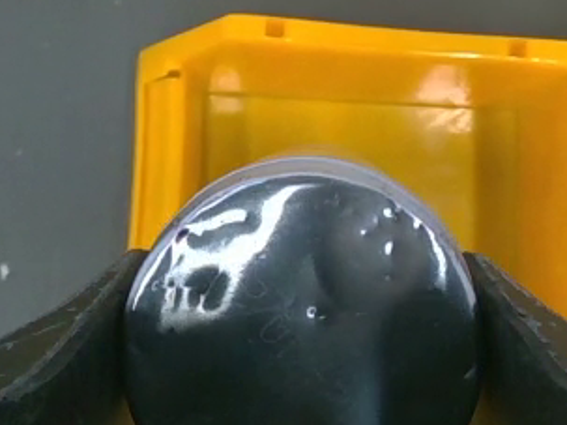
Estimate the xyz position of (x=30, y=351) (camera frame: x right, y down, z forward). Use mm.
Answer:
(-32, 17, 96)

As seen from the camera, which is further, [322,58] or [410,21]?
[410,21]

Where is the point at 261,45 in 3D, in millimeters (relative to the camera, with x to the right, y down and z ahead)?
(-8, -60, 263)

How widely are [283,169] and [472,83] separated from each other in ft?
0.65

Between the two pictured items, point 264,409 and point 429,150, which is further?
point 429,150

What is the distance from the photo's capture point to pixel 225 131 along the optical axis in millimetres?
330

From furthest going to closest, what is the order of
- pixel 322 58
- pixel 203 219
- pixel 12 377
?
pixel 322 58 > pixel 203 219 > pixel 12 377

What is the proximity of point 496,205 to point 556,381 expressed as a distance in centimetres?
25.1

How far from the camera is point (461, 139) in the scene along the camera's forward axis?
332 mm

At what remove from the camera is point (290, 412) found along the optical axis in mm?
115

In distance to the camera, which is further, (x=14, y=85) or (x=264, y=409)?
(x=14, y=85)

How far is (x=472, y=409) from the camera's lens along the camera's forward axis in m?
0.12

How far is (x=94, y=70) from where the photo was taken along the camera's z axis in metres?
0.33

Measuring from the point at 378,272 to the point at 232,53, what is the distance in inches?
6.96

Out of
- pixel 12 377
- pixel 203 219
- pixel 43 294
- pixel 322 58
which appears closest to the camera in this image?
pixel 12 377

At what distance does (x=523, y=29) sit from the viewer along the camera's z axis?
341mm

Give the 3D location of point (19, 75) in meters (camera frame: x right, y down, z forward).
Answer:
(-0.117, -0.061, 0.331)

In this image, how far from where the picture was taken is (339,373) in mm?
114

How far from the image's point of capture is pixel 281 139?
33.0 cm

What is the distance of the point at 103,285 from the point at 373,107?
0.747ft

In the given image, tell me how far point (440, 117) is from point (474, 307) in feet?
0.75

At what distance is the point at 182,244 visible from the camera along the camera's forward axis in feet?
0.37
